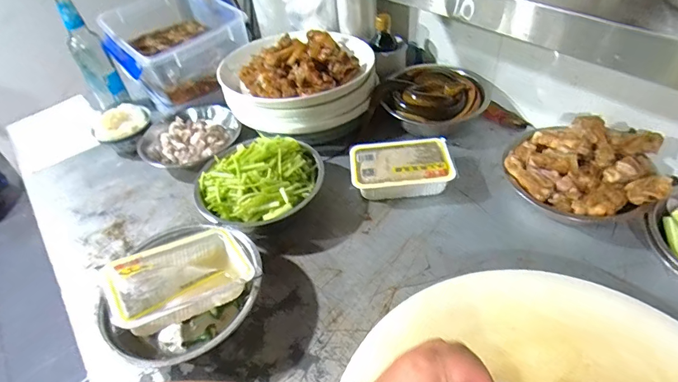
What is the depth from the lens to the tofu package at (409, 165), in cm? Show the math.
Edges: (350, 174), (455, 166)
True span parallel to the image plane ~ 17.3 cm
Span in pixels = sqrt((455 - 350)**2 + (174 - 166)**2) = 105 px
Focal length ~ 410 px
Depth = focal length * true span / span in pixels = 410 * 17.3 / 105 = 67.6 cm
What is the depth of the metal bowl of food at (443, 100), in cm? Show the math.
Edges: (381, 102), (490, 102)
True span parallel to the image plane ~ 21.1 cm
Span in pixels = 490 - 381 = 109 px
Depth = focal length * true span / span in pixels = 410 * 21.1 / 109 = 79.4 cm
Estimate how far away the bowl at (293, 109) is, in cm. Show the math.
Edges: (220, 88), (377, 77)
True span parallel to the image plane ~ 30.5 cm
Span in pixels = sqrt((377 - 220)**2 + (88 - 77)**2) = 157 px
Depth = focal length * true span / span in pixels = 410 * 30.5 / 157 = 79.6 cm
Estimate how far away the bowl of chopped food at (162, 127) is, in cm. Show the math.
Edges: (140, 158), (233, 114)
True span parallel to the image plane ~ 19.9 cm
Span in pixels = sqrt((233 - 140)**2 + (158 - 114)**2) = 103 px
Depth = focal length * true span / span in pixels = 410 * 19.9 / 103 = 79.2 cm
